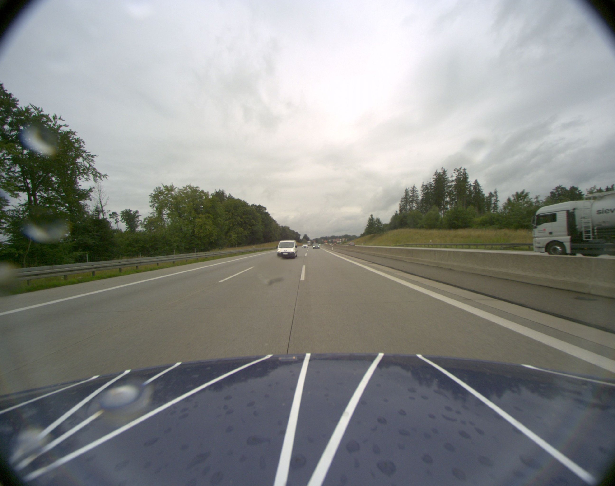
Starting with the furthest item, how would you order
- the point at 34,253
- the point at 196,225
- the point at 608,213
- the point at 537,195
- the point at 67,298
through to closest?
1. the point at 196,225
2. the point at 537,195
3. the point at 34,253
4. the point at 608,213
5. the point at 67,298

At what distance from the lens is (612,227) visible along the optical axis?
11340 mm

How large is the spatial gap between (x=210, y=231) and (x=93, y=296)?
51.0m

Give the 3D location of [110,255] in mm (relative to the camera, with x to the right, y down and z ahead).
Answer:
(-35034, 1754, 38259)

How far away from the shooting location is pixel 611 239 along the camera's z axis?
446 inches

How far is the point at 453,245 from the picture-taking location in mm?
35480

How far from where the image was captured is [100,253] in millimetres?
38134

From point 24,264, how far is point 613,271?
41.0 meters

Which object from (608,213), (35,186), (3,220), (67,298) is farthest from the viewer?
(35,186)

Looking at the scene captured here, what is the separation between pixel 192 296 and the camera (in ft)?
23.6

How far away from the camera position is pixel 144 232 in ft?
149

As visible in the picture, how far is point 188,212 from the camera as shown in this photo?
202 ft

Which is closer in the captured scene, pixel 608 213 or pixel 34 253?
pixel 608 213

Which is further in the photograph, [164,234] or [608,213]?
[164,234]

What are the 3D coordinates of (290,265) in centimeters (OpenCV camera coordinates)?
(-137, 149, 1608)

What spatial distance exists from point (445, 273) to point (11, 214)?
39.3 m

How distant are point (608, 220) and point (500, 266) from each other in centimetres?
993

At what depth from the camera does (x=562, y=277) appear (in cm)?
584

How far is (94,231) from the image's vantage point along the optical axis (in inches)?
1427

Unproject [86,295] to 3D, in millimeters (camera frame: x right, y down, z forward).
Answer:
(-8225, 1841, 8008)

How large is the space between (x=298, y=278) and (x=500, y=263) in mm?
7771

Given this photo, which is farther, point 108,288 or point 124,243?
point 124,243

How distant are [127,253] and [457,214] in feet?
244
